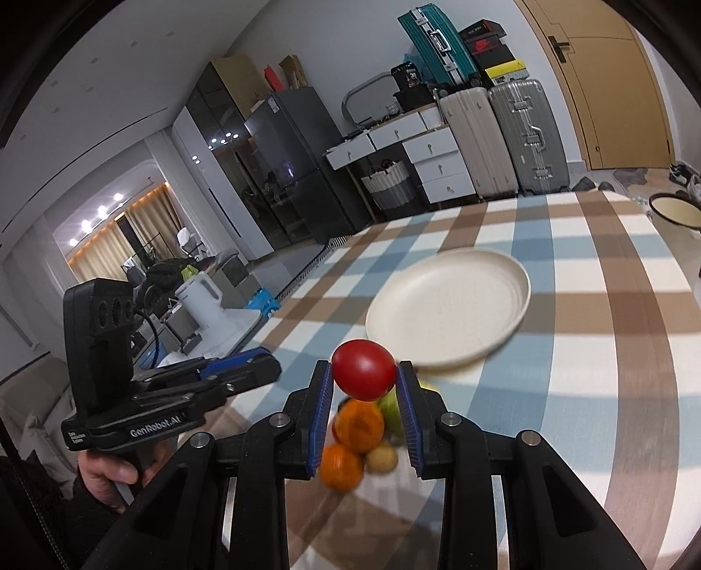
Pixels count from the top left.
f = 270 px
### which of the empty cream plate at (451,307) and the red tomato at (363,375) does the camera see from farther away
The empty cream plate.

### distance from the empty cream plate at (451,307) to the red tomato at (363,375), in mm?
226 millimeters.

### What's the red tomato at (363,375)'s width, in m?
0.031 meters.

